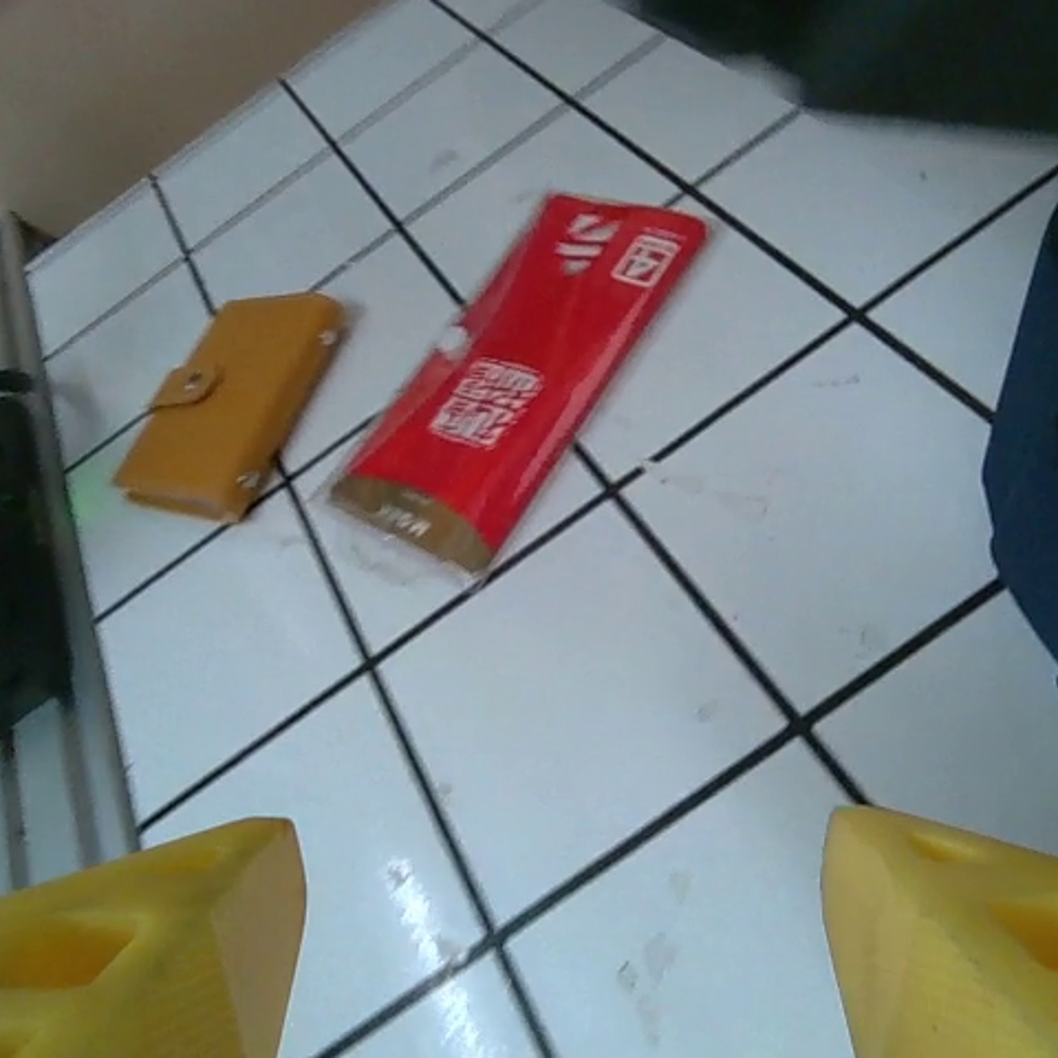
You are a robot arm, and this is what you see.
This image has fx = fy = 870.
The longest measurement of the tan snap wallet is around 0.11 meters.
The tan snap wallet is at a depth of 0.36 meters.
The camera is separated from the red box by 0.32 meters.
